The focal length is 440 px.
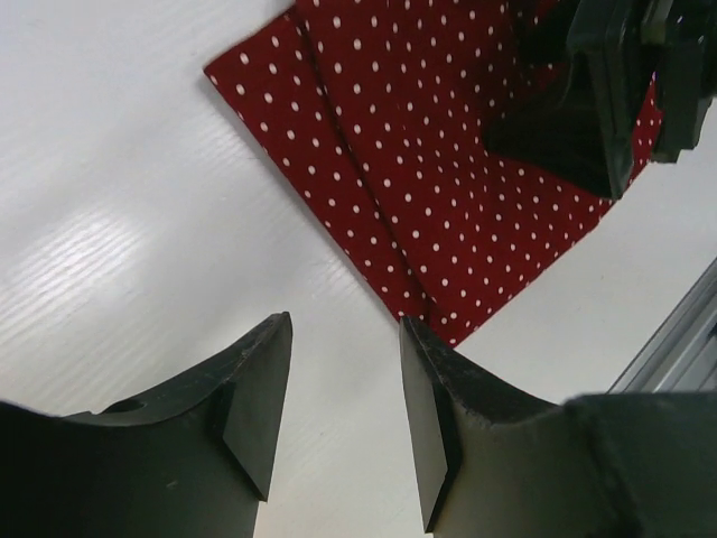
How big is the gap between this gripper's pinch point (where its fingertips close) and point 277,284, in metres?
0.080

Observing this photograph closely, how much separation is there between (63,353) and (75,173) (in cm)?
7.8

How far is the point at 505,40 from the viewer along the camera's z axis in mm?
243

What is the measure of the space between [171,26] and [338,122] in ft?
0.274

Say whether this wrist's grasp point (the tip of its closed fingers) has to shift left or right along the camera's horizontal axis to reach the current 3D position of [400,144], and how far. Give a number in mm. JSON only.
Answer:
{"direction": "right", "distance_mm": 27}

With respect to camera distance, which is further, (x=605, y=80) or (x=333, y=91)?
(x=333, y=91)

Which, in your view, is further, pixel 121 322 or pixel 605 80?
pixel 121 322

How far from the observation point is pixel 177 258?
20.0cm

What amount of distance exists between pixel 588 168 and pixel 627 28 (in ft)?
0.285

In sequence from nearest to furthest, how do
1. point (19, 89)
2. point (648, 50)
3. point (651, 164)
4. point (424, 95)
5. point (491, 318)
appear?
1. point (648, 50)
2. point (19, 89)
3. point (424, 95)
4. point (491, 318)
5. point (651, 164)

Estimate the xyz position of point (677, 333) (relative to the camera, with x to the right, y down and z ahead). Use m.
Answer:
(0.266, 0.049, 0.359)

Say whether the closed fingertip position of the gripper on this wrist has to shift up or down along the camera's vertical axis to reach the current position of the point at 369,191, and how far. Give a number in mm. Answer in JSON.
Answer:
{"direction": "up", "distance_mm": 58}

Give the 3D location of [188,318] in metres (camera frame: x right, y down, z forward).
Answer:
(-0.080, 0.021, 0.205)

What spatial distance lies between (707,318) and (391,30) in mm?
363

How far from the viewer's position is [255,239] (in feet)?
0.700

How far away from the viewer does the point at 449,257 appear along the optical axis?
23.3 cm

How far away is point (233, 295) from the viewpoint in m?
0.212

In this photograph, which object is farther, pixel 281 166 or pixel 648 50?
pixel 281 166

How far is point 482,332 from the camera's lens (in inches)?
10.86

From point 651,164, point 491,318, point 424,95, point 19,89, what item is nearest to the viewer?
point 19,89

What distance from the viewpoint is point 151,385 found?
0.201 metres

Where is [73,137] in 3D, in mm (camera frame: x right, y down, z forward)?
(-120, -57, 181)

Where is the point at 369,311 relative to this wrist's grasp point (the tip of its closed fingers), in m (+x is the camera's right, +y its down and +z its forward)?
(0.011, 0.004, 0.092)

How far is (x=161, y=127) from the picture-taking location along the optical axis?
0.192 metres

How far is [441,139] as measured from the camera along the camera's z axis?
230mm

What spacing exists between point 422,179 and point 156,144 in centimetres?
12.8

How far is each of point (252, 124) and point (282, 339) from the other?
0.359 feet
